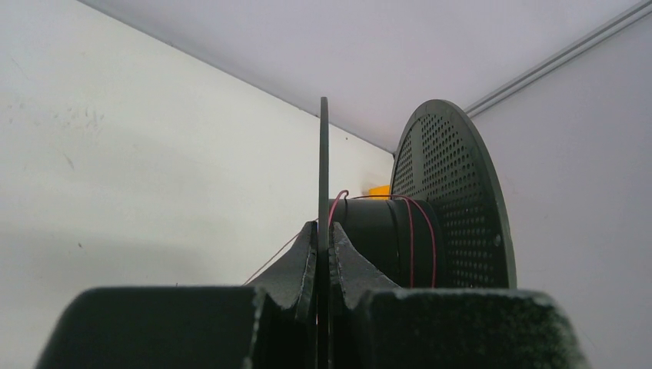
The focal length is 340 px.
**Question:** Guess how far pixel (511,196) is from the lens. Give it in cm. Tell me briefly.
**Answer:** 78.9 centimetres.

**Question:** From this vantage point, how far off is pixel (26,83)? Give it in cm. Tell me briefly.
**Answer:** Approximately 45.9 centimetres.

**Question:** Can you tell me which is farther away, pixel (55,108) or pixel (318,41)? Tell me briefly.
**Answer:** Pixel (318,41) is deeper.

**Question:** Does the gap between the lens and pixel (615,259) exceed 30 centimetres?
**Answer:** Yep.

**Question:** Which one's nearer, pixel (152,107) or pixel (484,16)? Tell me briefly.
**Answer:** The closer one is pixel (152,107).

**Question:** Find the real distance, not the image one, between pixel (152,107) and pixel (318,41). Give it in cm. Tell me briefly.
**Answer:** They're about 35.7 centimetres apart.

